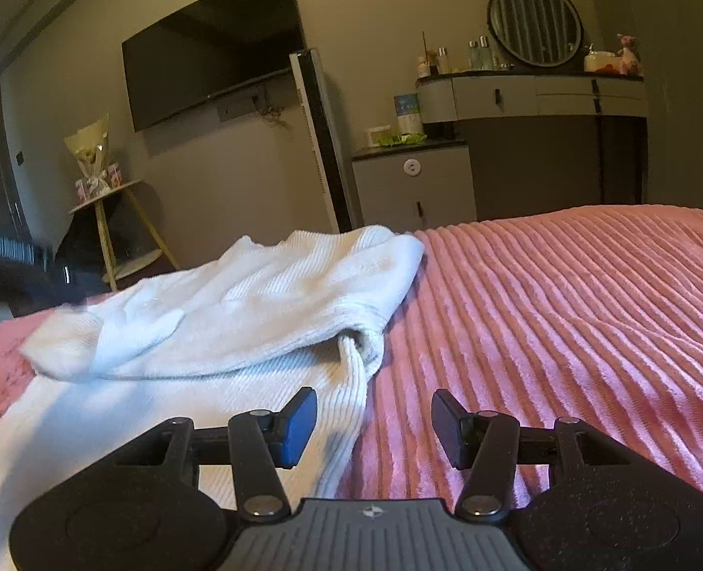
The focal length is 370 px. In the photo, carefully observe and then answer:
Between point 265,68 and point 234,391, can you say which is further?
point 265,68

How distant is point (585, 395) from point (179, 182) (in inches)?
80.37

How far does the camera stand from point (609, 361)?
15.2 cm

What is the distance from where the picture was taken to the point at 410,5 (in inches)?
48.54

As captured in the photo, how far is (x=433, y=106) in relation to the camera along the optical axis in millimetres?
1160

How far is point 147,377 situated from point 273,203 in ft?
5.421

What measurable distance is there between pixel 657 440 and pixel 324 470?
145 mm

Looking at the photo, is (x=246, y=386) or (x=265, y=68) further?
(x=265, y=68)

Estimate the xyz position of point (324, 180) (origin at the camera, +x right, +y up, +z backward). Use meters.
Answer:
(-0.109, 0.420, -1.456)

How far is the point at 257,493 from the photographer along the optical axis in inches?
2.34

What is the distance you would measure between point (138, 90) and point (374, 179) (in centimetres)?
137.2

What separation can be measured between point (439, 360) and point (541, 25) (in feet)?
5.356

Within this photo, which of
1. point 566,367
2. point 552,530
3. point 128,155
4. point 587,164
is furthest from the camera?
point 128,155

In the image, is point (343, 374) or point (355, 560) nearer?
point (355, 560)

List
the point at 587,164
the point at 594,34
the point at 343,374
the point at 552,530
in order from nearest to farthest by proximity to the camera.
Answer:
the point at 552,530 < the point at 343,374 < the point at 594,34 < the point at 587,164

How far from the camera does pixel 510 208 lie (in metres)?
1.594

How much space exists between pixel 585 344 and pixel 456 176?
1.120m

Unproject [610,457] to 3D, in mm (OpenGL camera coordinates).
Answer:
(58, -38, -63)

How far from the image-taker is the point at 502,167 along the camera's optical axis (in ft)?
4.958

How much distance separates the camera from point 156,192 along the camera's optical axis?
1831mm

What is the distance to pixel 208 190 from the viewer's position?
1810 millimetres

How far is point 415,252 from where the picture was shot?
12.26 inches

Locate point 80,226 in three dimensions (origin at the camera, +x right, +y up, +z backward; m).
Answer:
(-1.514, 0.359, -1.673)
